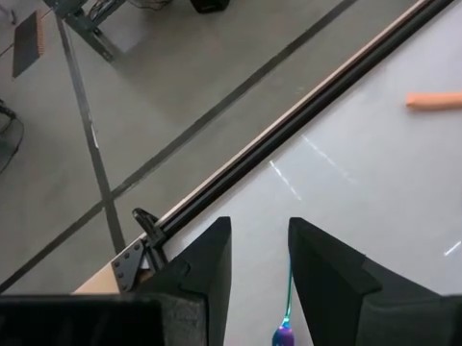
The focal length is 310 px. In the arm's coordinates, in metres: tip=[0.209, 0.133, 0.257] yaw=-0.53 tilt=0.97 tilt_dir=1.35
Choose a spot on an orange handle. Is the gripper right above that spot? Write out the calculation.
Orange handle: pixel (461, 98)
Spot straight below the gripper: (350, 320)
Offset right in the picture ≈ 0.171 m
Offset up in the picture ≈ 0.229 m
Picture right, in the arm's axes = (cos(yaw), sin(yaw)) = (cos(-0.53), sin(-0.53)) = (0.863, -0.506)
Picture up, in the arm's axes = (-sin(yaw), cos(yaw)) = (0.506, 0.863)
Move = offset right * picture right + offset up * picture up = 0.171 * (0.863, -0.506) + 0.229 * (0.506, 0.863) = (0.263, 0.111) m
Target = tip + move = (0.209, 0.133) + (0.263, 0.111) = (0.472, 0.244) m
Length of the move = sqrt(0.263^2 + 0.111^2) = 0.285 m
Lined up (within 0.02 m)? 0.285 >= 0.02, so no
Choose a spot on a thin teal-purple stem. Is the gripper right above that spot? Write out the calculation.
Thin teal-purple stem: pixel (288, 309)
Spot straight below the gripper: (350, 320)
Offset right in the picture ≈ -0.065 m
Offset up in the picture ≈ 0.013 m
Picture right, in the arm's axes = (cos(yaw), sin(yaw)) = (cos(-0.53), sin(-0.53)) = (0.863, -0.506)
Picture up, in the arm's axes = (-sin(yaw), cos(yaw)) = (0.506, 0.863)
Move = offset right * picture right + offset up * picture up = -0.065 * (0.863, -0.506) + 0.013 * (0.506, 0.863) = (-0.050, 0.044) m
Target = tip + move = (0.209, 0.133) + (-0.050, 0.044) = (0.159, 0.177) m
Length of the move = sqrt((-0.050)^2 + 0.044^2) = 0.067 m
Lined up (within 0.02 m)? 0.067 >= 0.02, so no
